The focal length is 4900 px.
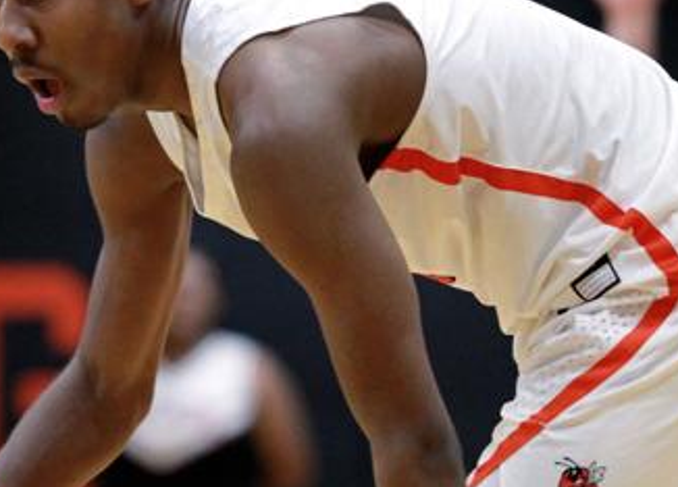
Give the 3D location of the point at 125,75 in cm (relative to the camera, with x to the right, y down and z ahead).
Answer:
(-29, -23, 676)

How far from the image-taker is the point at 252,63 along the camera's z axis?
639cm

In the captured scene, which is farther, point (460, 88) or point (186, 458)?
point (186, 458)

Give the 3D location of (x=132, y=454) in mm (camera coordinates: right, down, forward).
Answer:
(-669, 683, 15839)

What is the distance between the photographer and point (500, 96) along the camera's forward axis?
680cm

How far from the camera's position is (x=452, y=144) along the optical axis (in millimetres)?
6760

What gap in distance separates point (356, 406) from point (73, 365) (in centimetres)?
153

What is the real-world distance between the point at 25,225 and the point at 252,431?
1.68 meters

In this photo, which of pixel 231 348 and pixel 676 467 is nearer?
pixel 676 467

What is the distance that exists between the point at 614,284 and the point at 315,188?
86 centimetres

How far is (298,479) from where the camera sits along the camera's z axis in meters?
16.1

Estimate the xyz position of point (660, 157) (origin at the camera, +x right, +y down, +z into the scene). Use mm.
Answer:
(452, -121, 6917)

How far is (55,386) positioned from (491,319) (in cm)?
945

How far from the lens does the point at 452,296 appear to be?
56.4 ft

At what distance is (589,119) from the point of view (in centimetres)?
687

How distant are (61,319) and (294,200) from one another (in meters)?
11.1

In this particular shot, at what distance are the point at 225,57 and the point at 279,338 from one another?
428 inches

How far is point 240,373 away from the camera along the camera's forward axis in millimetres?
16149

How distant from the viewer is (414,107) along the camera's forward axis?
22.1 ft

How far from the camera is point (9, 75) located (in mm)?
17281
